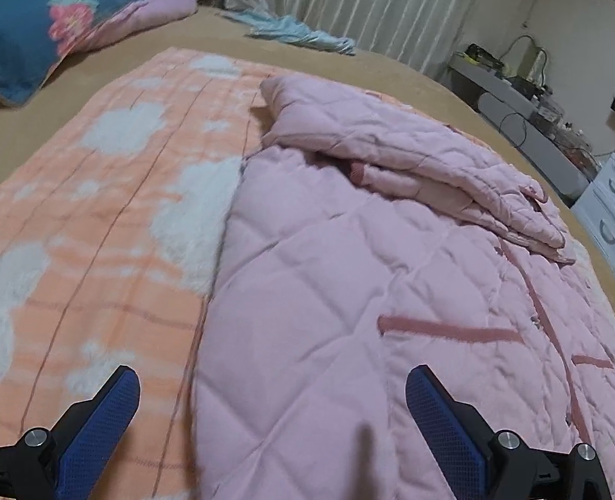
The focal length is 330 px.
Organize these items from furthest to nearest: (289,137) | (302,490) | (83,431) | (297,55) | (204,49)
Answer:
1. (297,55)
2. (204,49)
3. (289,137)
4. (302,490)
5. (83,431)

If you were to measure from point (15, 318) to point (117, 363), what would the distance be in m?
0.071

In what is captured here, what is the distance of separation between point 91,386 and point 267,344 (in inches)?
3.45

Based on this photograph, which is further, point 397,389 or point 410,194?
point 410,194

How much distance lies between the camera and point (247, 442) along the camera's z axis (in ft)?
0.352

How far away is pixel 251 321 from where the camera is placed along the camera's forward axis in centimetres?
14.7

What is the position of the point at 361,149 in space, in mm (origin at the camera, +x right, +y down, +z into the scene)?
(51, -93, 293)

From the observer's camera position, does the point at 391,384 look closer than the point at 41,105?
Yes

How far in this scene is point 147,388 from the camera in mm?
134

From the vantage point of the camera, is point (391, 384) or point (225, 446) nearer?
point (225, 446)

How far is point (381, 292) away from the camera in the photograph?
0.637ft

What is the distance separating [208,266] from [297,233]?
0.198 feet

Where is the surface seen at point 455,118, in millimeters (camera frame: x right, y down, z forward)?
(478, -424, 911)

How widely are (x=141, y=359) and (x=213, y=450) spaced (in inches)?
2.56

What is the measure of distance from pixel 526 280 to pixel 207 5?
97.05 inches

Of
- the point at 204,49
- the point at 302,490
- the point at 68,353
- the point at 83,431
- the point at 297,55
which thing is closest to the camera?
the point at 83,431

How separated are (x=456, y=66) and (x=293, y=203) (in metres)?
3.003

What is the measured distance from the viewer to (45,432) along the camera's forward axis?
0.052 m

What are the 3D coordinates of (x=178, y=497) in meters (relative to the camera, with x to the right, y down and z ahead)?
(-0.055, 0.108, 0.105)

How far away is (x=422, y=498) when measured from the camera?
0.360ft

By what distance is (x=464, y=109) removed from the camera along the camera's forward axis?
3.905 ft

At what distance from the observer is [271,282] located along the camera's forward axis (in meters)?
0.167

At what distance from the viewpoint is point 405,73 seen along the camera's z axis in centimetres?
126.4
